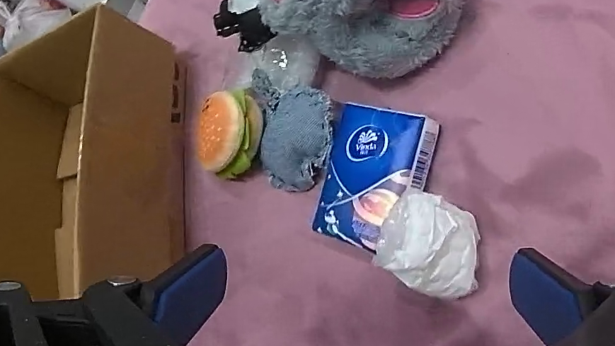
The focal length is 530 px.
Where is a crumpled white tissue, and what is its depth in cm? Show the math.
Pixel: (429, 248)
Edge pixels: (380, 230), (478, 259)
Span in pixels = sqrt((478 - 380)**2 + (259 - 230)**2) = 102 px
Physical span ~ 4.4 cm
Depth = focal length * physical span / span in pixels = 530 * 4.4 / 102 = 22.9 cm
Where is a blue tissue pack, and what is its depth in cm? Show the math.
Pixel: (373, 177)
Edge pixels: (356, 246), (392, 109)
Span in pixels = sqrt((392 - 356)**2 + (246 - 109)**2) = 142 px
Physical span ~ 6.8 cm
Depth = focal length * physical span / span in pixels = 530 * 6.8 / 142 = 25.4 cm
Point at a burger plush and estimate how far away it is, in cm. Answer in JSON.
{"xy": [228, 134], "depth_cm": 28.8}
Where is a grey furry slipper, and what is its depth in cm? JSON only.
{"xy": [366, 0], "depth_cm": 24.0}
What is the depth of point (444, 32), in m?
0.26
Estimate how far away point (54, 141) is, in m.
0.40
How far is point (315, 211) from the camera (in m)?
0.27
